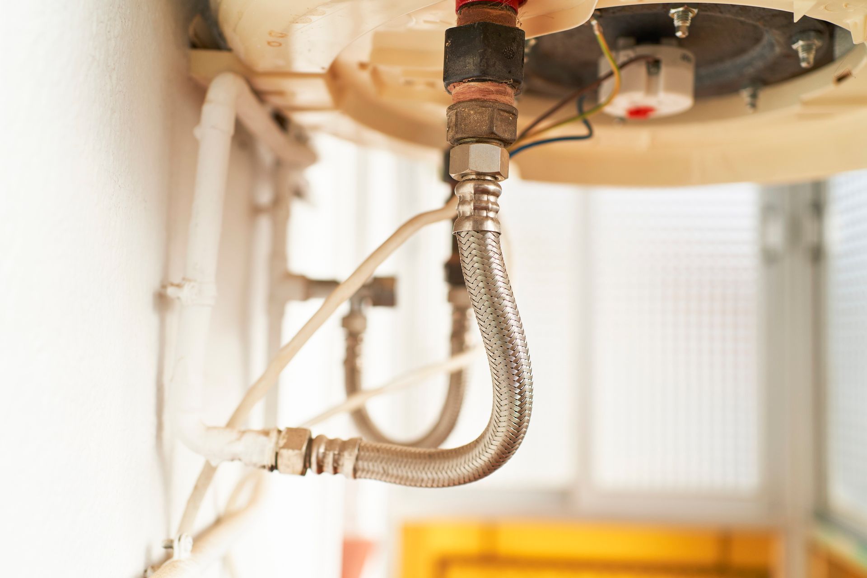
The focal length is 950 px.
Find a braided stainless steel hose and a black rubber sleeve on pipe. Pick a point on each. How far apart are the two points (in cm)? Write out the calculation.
Braided stainless steel hose: at (500, 365), depth ≈ 37.3 cm
Black rubber sleeve on pipe: at (484, 54), depth ≈ 36.6 cm
Offset in the image plane ≈ 12.0 cm
Depth offset = 37.3 − 36.6 = 0.7 cm
Straight-line distance = √(offset in the image plane² + depth offset²) = √(12.0² + 0.7²) = 12.0 cm
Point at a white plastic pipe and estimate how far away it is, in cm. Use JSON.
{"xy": [203, 267], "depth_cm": 40.5}
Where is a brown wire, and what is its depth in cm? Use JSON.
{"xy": [579, 93], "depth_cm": 47.1}
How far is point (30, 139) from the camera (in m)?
0.313
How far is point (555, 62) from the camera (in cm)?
48.6
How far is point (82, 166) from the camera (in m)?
0.339
